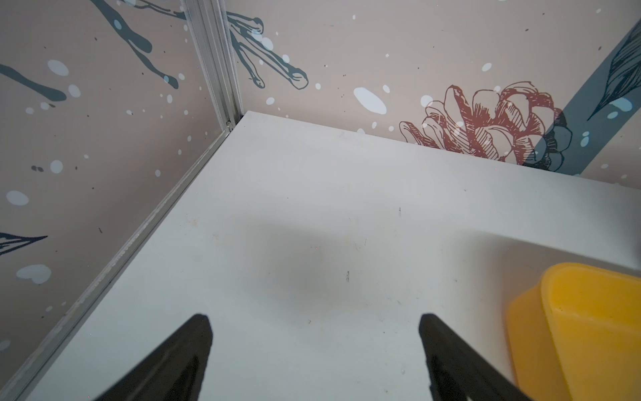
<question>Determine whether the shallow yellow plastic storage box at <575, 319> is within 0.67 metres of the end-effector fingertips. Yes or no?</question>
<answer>yes</answer>
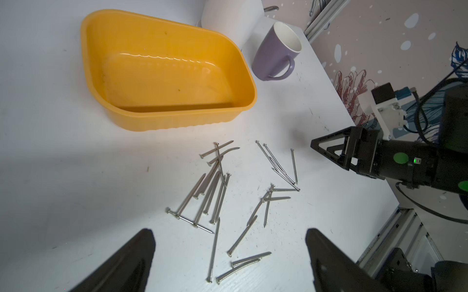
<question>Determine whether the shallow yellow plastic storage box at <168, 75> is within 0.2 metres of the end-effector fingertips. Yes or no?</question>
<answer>no</answer>
